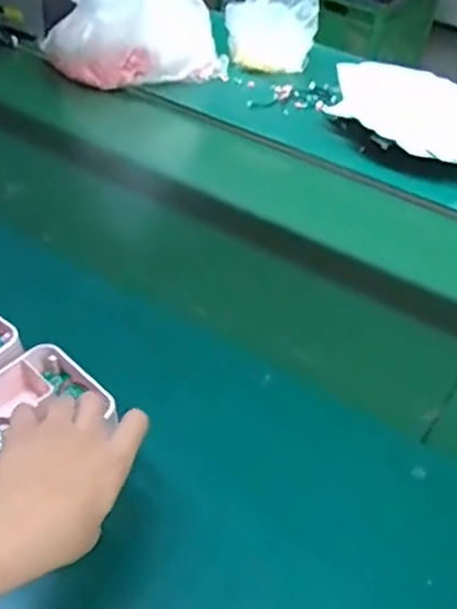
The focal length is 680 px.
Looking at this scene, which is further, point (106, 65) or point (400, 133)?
point (106, 65)

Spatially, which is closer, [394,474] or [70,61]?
[394,474]

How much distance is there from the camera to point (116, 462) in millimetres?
449

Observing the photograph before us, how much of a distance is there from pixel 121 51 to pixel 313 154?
0.349 metres

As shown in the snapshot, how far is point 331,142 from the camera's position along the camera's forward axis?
42.53 inches

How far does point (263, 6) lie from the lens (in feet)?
3.835

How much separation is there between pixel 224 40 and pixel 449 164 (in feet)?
1.574

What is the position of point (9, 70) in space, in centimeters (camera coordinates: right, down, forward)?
(-36.4, -39.0, 116.5)

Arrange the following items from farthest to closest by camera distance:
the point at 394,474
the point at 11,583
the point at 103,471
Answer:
the point at 394,474, the point at 103,471, the point at 11,583

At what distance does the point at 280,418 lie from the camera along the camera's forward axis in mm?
630

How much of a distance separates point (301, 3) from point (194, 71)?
8.75 inches

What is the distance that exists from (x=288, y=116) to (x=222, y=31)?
0.205m

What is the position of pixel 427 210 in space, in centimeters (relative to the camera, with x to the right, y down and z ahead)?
(28.0, -13.2, 95.4)

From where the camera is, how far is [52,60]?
1164mm

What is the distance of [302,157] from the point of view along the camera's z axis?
109.8 cm

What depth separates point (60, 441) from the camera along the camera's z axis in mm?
446

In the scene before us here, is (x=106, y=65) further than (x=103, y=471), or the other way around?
(x=106, y=65)

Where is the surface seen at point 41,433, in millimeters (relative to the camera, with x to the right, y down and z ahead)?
(-121, 84, 447)

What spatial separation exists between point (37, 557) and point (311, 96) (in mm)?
936

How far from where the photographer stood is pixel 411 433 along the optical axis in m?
0.626

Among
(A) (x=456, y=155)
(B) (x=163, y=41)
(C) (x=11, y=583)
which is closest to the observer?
(C) (x=11, y=583)

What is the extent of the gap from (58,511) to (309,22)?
1.056 meters

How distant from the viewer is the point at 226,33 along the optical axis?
119.7 cm
